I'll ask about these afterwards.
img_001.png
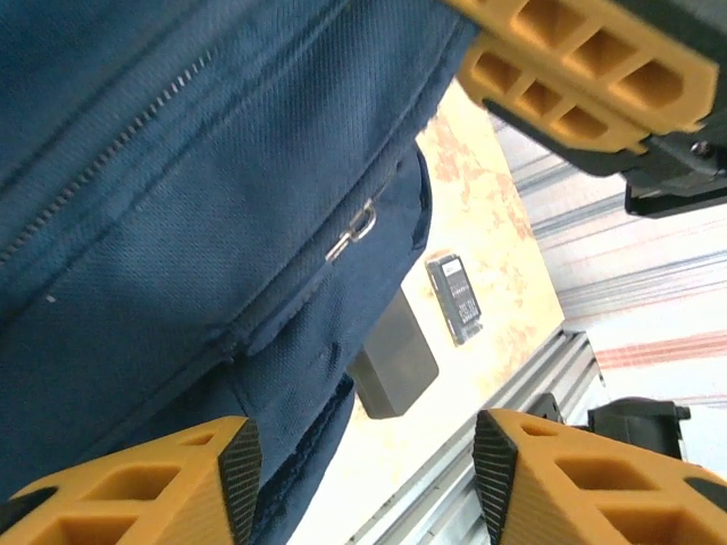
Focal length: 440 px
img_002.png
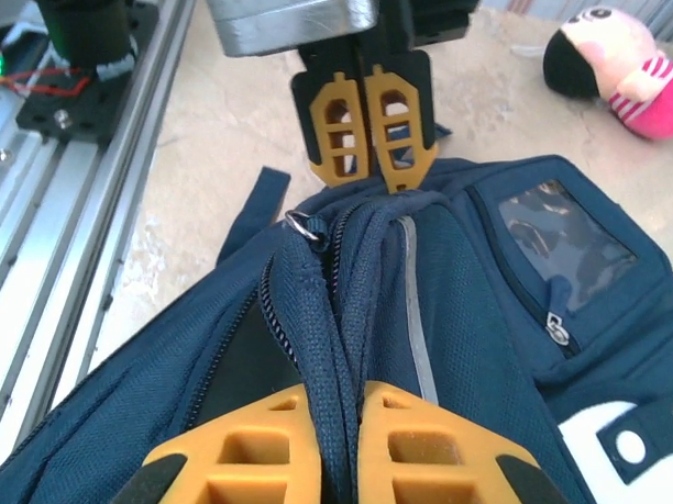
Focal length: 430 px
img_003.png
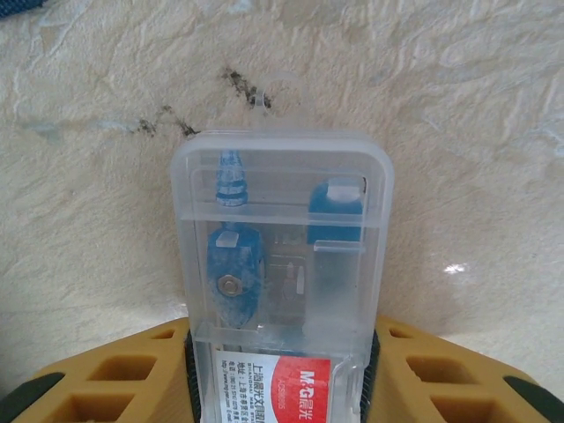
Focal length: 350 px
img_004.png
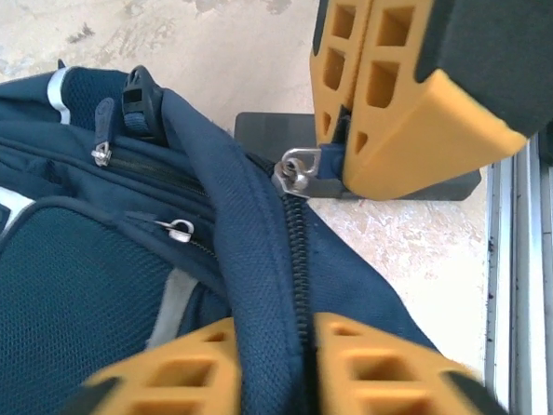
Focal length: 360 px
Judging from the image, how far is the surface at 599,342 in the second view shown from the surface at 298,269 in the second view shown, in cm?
around 21.0 centimeters

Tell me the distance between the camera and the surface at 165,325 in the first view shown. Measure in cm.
around 9.4 centimeters

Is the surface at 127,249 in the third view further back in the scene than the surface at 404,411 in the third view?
yes

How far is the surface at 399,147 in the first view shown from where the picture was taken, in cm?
around 9.6 centimeters

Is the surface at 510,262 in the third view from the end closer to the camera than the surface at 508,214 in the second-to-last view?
no

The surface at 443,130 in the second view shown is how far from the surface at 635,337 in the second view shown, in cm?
around 26.9 centimeters

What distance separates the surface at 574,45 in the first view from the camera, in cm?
around 8.1 centimeters

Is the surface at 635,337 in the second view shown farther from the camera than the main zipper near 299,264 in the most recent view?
yes

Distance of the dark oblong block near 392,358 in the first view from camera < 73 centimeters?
yes

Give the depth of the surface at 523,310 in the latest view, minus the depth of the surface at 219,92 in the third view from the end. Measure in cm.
-14.9 centimeters

